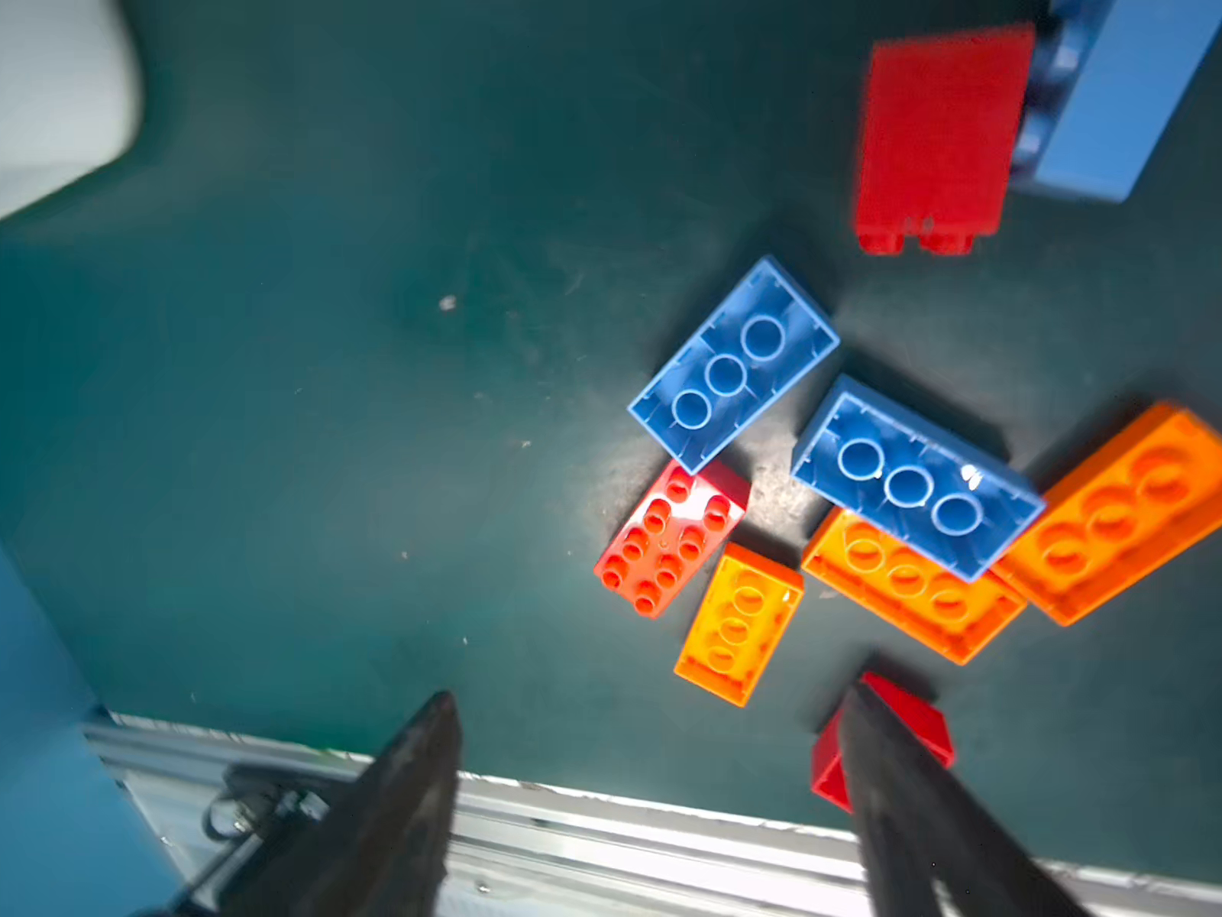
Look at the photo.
Which way, left or right, would the red lego at (674, 533) travel in the picture if someone kicked it straight at the small red plastic brick at (944, 93)?
right
With only the camera's flash as light, would the small red plastic brick at (944, 93) receive less flash light than the red lego at (674, 533)?
no
If the robot grabbed at the view's centre and missed the small red plastic brick at (944, 93), which way should the next attempt move, right or left?
right
